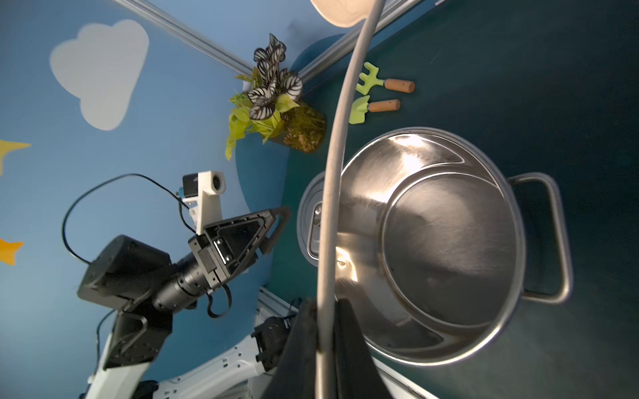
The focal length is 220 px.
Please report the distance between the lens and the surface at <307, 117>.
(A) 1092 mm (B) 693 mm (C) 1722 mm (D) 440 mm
B
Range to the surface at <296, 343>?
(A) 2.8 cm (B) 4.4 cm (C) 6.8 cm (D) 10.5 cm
C
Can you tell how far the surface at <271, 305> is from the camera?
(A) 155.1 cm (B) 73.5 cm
B
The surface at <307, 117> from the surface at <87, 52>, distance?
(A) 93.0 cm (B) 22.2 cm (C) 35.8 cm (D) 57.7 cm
D
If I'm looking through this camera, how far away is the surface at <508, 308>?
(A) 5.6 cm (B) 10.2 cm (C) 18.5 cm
C
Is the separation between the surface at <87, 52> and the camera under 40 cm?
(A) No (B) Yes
A
